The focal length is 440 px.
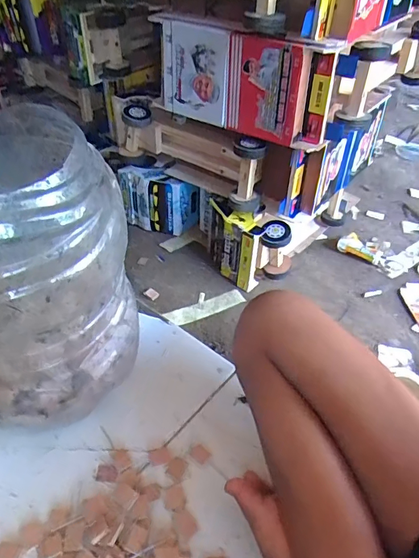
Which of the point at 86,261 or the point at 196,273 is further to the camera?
the point at 196,273

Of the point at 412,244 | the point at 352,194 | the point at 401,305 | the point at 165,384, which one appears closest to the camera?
the point at 165,384

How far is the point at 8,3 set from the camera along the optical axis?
1021mm

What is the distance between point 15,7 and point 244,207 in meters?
0.748

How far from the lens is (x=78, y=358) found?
1.562ft

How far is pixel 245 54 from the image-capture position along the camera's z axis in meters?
0.701

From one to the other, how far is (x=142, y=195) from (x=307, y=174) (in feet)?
1.228

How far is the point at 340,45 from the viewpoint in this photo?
631mm

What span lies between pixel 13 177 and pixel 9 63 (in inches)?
43.33

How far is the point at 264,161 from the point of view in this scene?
0.793 m

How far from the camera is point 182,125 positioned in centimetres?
89.2

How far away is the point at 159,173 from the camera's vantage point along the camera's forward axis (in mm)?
997

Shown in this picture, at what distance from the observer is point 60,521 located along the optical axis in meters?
0.478

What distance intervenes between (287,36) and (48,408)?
603 millimetres

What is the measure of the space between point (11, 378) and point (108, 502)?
0.573 ft

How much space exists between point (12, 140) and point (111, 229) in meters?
0.203

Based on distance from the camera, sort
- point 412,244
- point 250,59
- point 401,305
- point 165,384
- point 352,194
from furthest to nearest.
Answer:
point 352,194 > point 412,244 > point 401,305 > point 250,59 > point 165,384

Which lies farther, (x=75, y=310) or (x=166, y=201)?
(x=166, y=201)

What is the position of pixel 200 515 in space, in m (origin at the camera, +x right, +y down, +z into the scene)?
(-0.010, 0.261, 0.496)

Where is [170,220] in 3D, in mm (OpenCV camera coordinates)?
(-91, -135, 1022)

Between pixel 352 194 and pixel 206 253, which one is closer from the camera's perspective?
pixel 206 253

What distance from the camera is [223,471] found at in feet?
1.732

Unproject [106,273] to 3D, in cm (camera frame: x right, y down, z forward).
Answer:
(-10.0, -0.5, 42.8)
